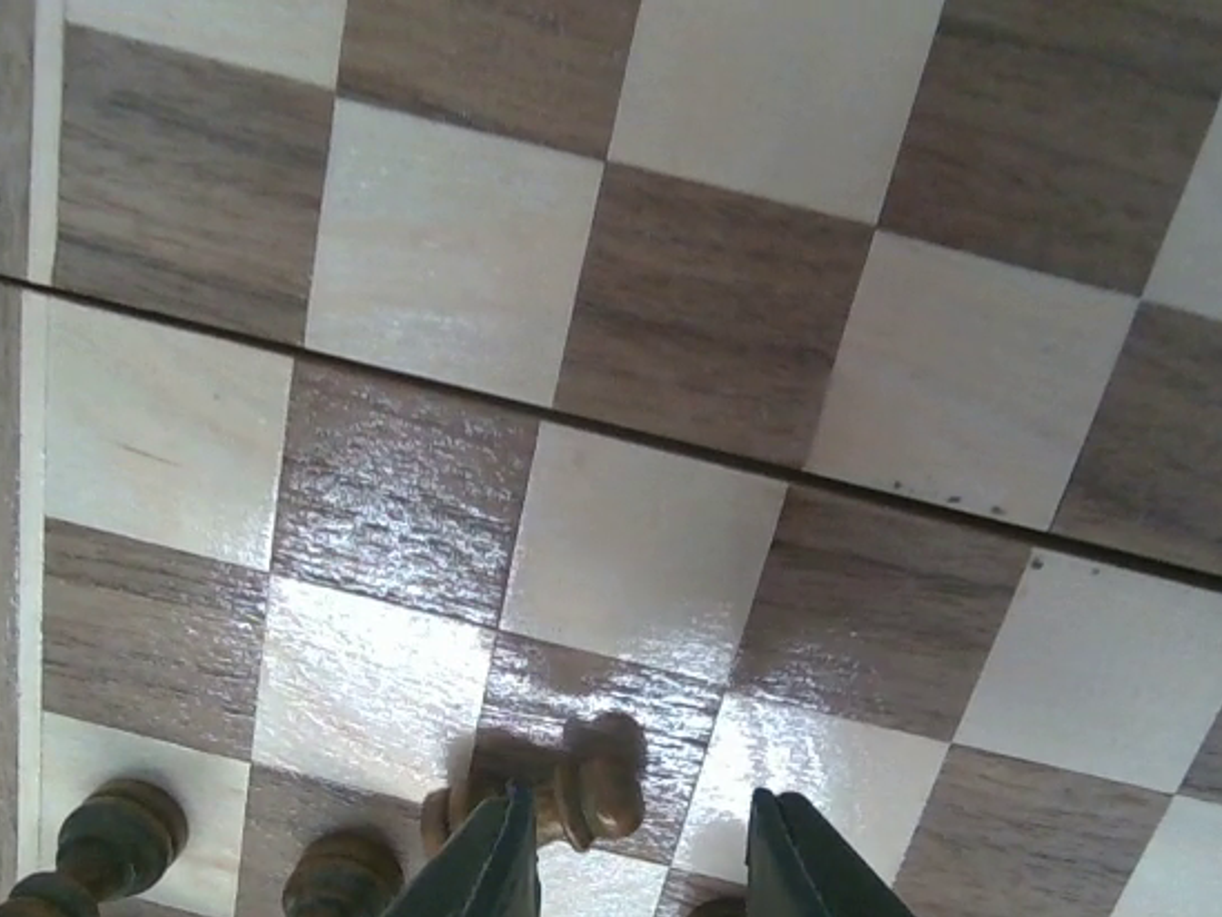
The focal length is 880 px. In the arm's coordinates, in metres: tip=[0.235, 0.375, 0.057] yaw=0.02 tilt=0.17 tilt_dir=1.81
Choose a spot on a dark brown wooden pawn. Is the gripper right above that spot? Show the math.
Dark brown wooden pawn: pixel (123, 835)
Going straight down, the gripper lands at: (646, 738)
Offset right in the picture: about -0.071 m
Offset up in the picture: about -0.013 m
Picture right, in the arm's axes = (cos(yaw), sin(yaw)) = (cos(0.02), sin(0.02)) = (1.000, 0.020)
Picture up, in the arm's axes = (-sin(yaw), cos(yaw)) = (-0.020, 1.000)
Move = offset right * picture right + offset up * picture up = -0.071 * (1.000, 0.020) + (-0.013) * (-0.020, 1.000) = (-0.071, -0.014) m
New position = tip + move = (0.235, 0.375) + (-0.071, -0.014) = (0.164, 0.361) m
Length of the move = sqrt((-0.071)^2 + (-0.014)^2) = 0.072 m
Lined up (within 0.02 m)? 0.072 >= 0.02, so no
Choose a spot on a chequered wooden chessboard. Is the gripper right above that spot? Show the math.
Chequered wooden chessboard: pixel (880, 450)
Going straight down, the gripper lands at: (646, 738)
Offset right in the picture: about 0.028 m
Offset up in the picture: about 0.038 m
Picture right, in the arm's axes = (cos(yaw), sin(yaw)) = (cos(0.02), sin(0.02)) = (1.000, 0.020)
Picture up, in the arm's axes = (-sin(yaw), cos(yaw)) = (-0.020, 1.000)
Move = offset right * picture right + offset up * picture up = 0.028 * (1.000, 0.020) + 0.038 * (-0.020, 1.000) = (0.027, 0.039) m
New position = tip + move = (0.235, 0.375) + (0.027, 0.039) = (0.262, 0.414) m
Length of the move = sqrt(0.027^2 + 0.039^2) = 0.047 m
Lined up (within 0.02 m)? 0.047 >= 0.02, so no
